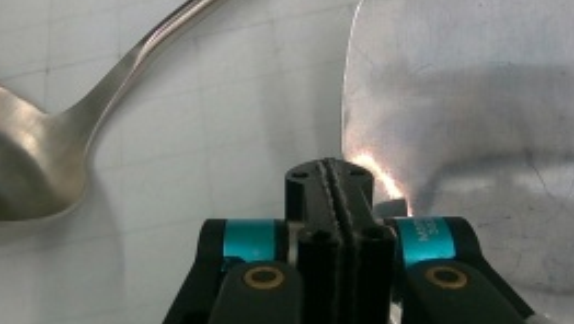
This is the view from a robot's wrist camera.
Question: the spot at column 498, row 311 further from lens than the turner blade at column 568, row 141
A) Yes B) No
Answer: B) No

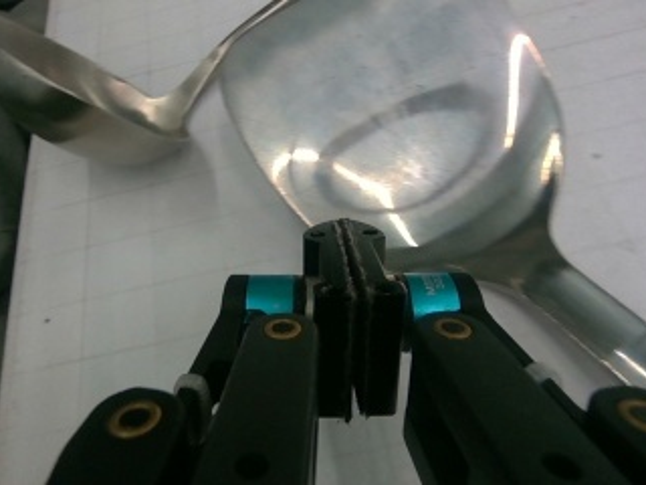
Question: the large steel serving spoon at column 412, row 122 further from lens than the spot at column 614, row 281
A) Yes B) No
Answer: A) Yes

